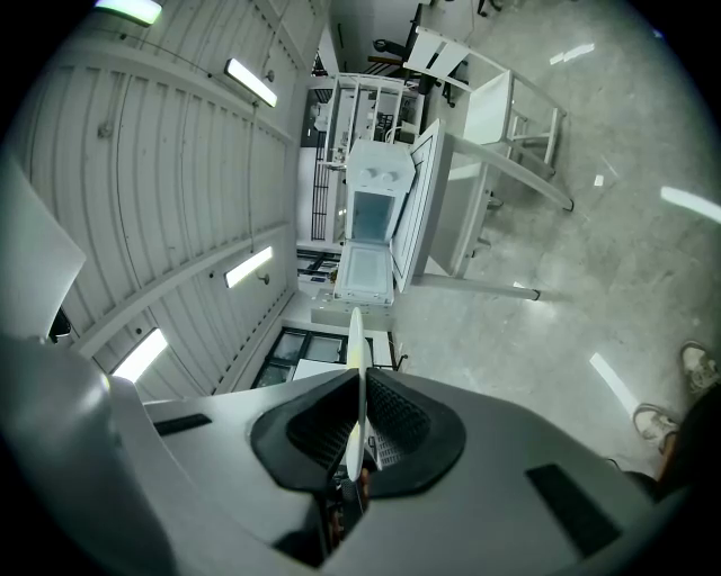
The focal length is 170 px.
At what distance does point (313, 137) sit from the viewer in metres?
3.180

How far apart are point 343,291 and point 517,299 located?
101.7 centimetres

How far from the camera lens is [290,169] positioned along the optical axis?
10.763ft

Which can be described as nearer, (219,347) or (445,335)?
(445,335)

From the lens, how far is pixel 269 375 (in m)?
3.071

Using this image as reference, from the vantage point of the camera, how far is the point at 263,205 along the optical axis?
9.349 feet

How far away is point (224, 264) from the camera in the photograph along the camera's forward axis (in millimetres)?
2188

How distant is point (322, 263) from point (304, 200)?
5.813 feet

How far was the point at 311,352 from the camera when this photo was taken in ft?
11.886

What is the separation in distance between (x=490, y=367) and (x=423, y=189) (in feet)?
3.903

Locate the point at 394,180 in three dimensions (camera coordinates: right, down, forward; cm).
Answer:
(12.1, -38.1, 53.3)

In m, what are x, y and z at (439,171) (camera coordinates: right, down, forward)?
(0.238, -0.351, 0.422)

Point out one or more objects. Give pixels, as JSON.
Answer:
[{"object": "plate", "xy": [356, 342]}]

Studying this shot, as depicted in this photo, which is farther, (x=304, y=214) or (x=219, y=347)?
(x=304, y=214)

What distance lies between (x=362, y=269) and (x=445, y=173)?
1.635 ft

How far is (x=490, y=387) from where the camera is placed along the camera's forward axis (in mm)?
880

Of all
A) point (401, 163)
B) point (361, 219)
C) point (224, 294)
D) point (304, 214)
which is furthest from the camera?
point (304, 214)

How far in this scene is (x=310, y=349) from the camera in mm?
3687
